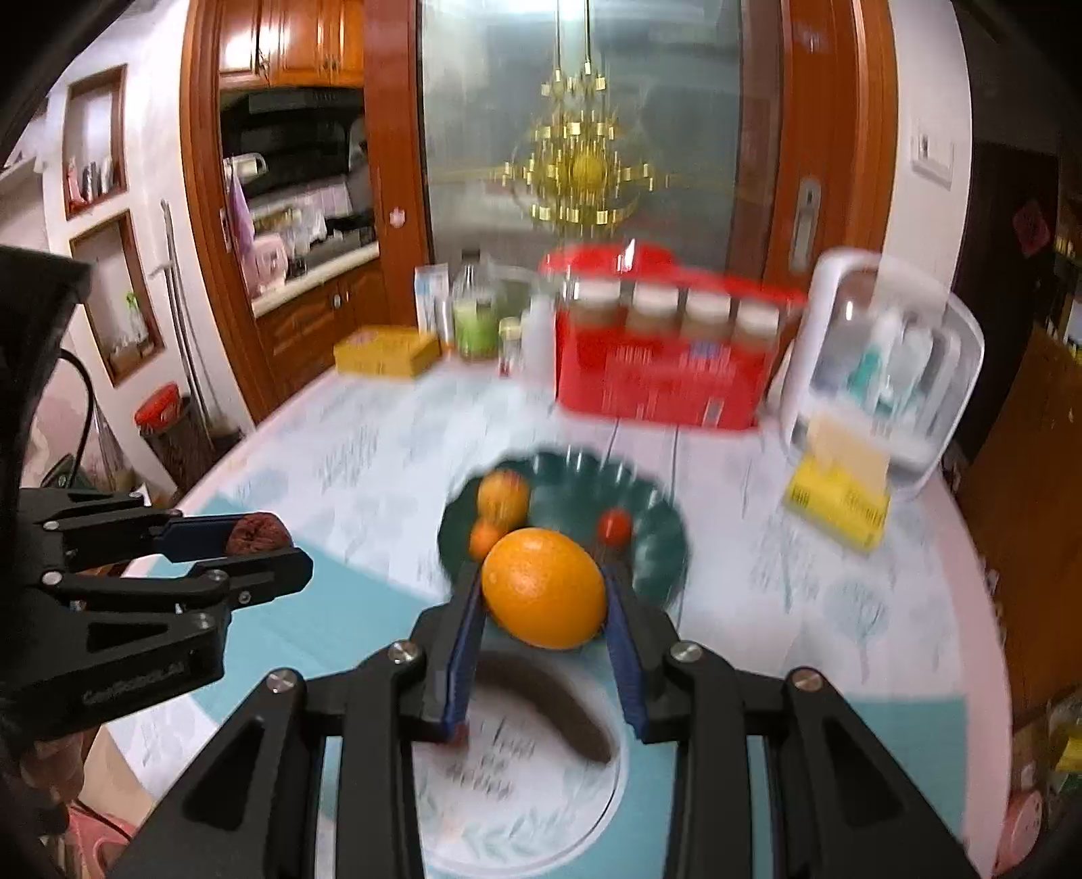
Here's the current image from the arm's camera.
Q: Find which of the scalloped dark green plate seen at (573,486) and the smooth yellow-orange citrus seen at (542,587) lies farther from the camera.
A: the scalloped dark green plate
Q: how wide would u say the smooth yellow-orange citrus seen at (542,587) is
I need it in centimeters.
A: about 3.8 centimeters
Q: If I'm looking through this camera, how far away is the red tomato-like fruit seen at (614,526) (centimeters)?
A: about 39.3 centimeters
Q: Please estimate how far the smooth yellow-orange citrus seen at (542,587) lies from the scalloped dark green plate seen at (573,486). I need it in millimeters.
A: about 358 millimeters
